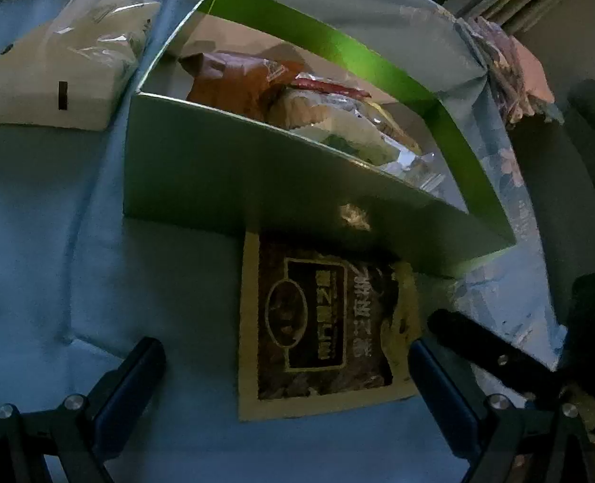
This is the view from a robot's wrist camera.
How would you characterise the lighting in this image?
Dim and shadowy
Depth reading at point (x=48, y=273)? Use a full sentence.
Point (x=48, y=273) has a depth from the camera of 3.5 in.
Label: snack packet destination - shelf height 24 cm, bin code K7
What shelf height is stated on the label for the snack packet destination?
24 cm
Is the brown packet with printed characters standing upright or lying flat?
Lying flat
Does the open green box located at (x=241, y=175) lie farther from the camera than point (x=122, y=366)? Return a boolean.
True
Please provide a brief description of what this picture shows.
A gripper is positioned over a blue cloth-covered surface holding an open green box of wrapped items, with a flat brown packet lying in front of it.
